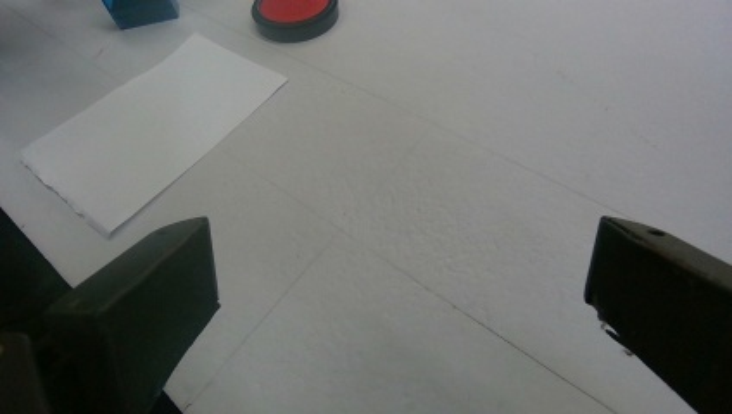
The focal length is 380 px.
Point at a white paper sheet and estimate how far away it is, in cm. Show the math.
Position in the image: (107, 159)
Endpoints: (62, 196), (232, 52)
Apparent size = √((232 − 62)² + (196 − 52)²) = 223 px
Actual size ≈ 15.1 cm
Distance = focal length × actual size / apparent size = 380 × 15.1 / 223 = 25.7 cm
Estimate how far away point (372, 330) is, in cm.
17.2
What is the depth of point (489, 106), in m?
0.239
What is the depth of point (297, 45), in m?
0.285
